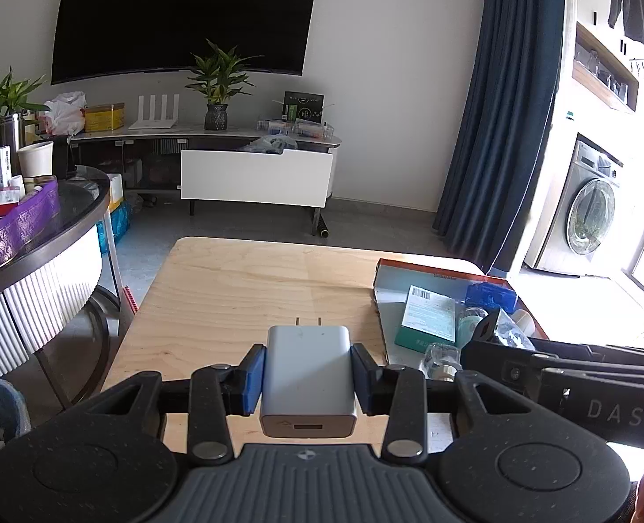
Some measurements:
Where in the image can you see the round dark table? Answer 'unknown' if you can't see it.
[67, 240]
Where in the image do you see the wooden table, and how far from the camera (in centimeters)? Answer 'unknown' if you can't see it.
[231, 293], 42.9 centimetres
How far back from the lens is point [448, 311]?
40.9 centimetres
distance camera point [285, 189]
128.8 centimetres
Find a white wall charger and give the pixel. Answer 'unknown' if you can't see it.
[308, 386]
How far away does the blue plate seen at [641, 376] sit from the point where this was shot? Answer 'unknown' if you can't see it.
unknown
